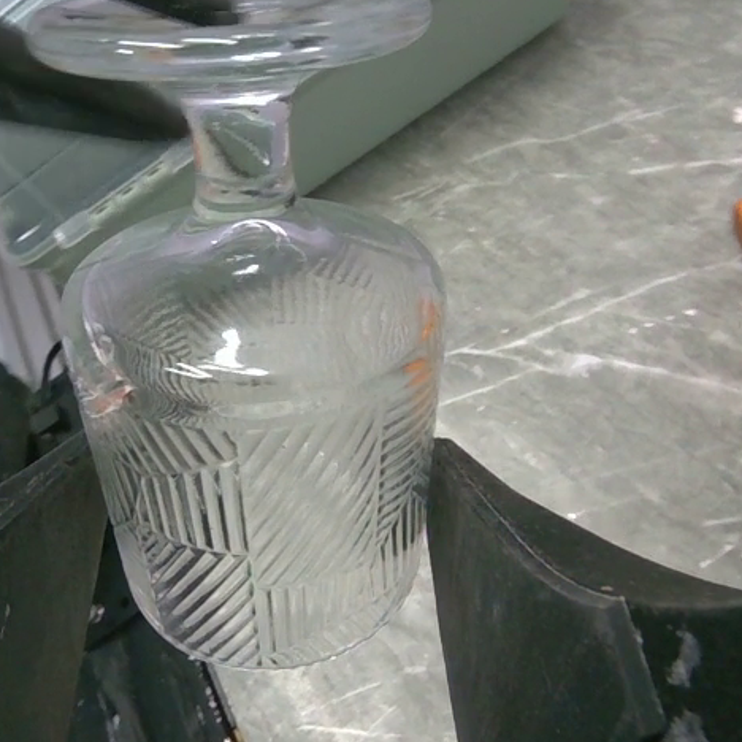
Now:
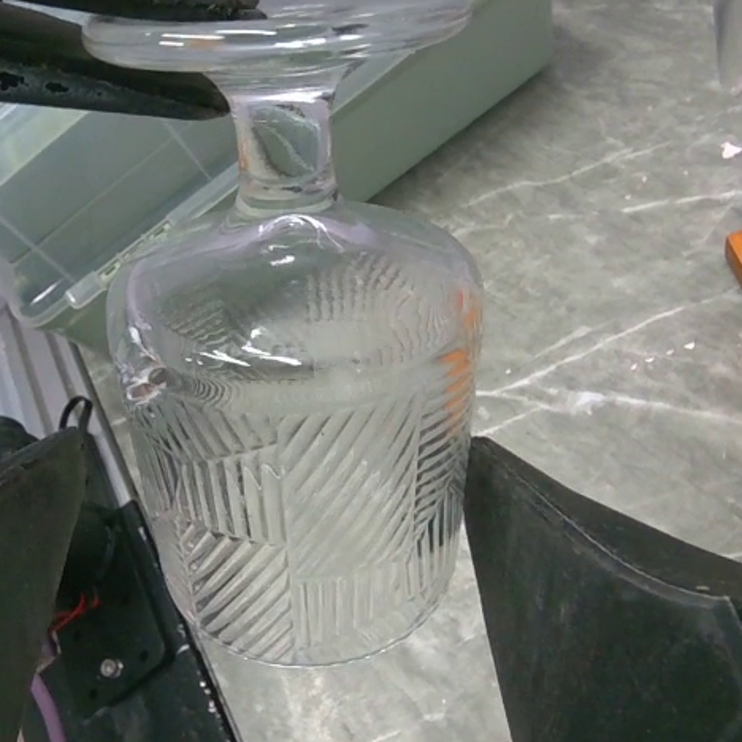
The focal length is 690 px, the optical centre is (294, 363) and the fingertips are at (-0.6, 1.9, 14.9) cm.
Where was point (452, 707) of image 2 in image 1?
[433, 662]
